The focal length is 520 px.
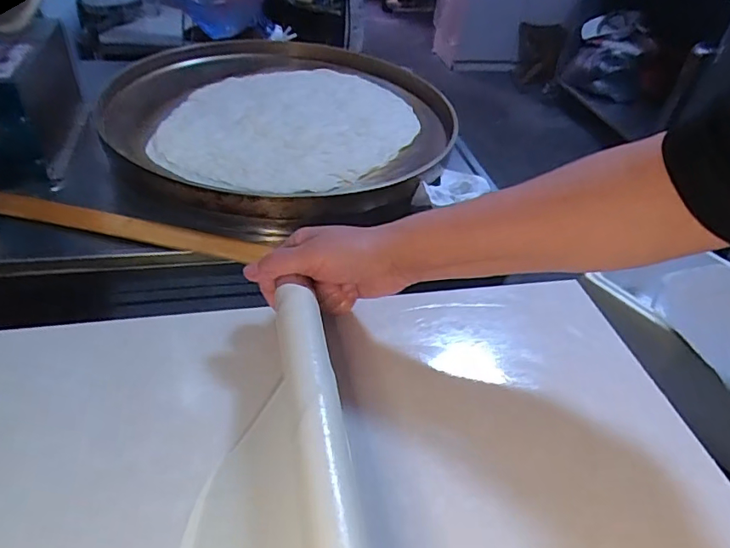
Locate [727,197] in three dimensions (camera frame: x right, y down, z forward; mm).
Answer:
(223, -47, 321)

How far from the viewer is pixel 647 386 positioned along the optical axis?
0.450m

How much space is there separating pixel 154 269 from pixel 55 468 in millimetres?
349

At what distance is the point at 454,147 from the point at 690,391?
96.5 centimetres

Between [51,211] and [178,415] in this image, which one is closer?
[178,415]

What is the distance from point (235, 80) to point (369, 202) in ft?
1.363

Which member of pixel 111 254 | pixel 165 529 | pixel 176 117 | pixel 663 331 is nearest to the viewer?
pixel 165 529

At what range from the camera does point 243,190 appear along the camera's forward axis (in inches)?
28.15

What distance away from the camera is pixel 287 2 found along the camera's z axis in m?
2.020

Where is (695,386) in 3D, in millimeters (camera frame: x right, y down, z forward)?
(842, 287, 1331)

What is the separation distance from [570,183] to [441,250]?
106 millimetres

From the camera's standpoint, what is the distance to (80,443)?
35.0 centimetres

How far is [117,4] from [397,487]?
166.0 cm

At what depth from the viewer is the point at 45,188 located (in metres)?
0.732

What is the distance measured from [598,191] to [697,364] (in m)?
1.244

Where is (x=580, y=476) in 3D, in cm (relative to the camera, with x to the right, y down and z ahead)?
(15.6, 14.7, 38.0)

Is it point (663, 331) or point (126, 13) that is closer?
point (663, 331)

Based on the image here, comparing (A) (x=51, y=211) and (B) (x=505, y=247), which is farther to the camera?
(A) (x=51, y=211)

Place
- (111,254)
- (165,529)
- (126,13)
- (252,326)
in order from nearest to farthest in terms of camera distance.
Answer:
(165,529) < (252,326) < (111,254) < (126,13)

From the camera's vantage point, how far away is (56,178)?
28.75 inches

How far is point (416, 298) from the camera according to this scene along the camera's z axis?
0.509 metres

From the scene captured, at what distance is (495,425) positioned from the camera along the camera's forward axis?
0.415m

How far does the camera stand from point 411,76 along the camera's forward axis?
106.2 centimetres
